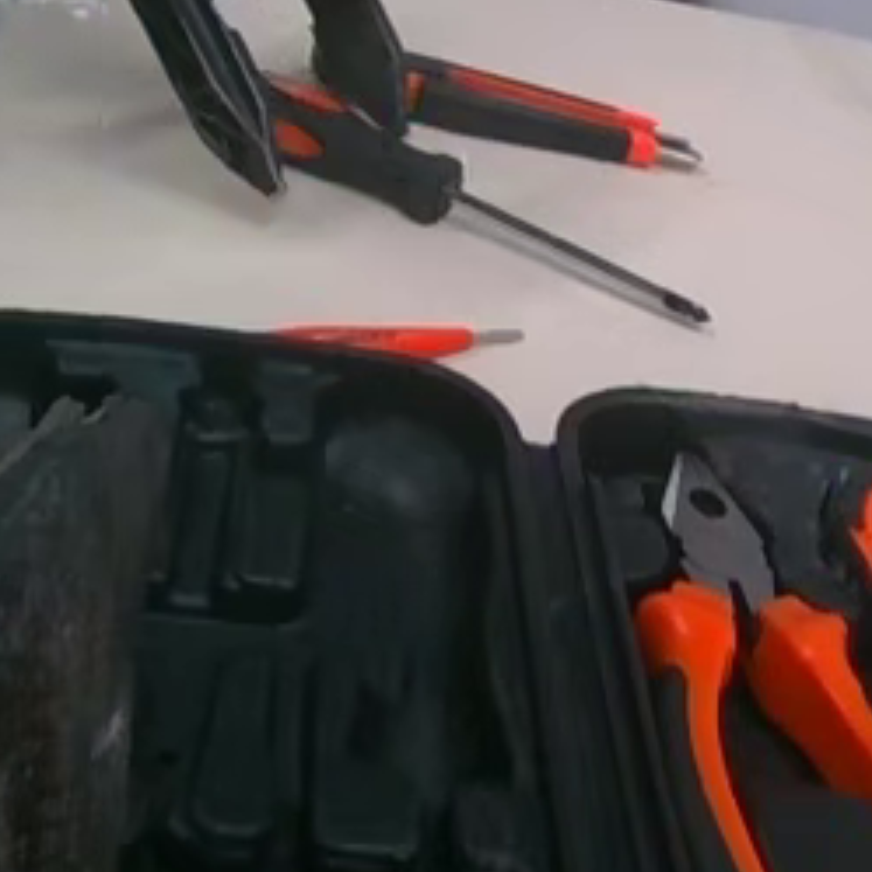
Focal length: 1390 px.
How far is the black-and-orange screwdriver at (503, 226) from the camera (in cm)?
45.6
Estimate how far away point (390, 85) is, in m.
0.486
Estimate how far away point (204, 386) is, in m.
0.320
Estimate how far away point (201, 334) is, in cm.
32.5
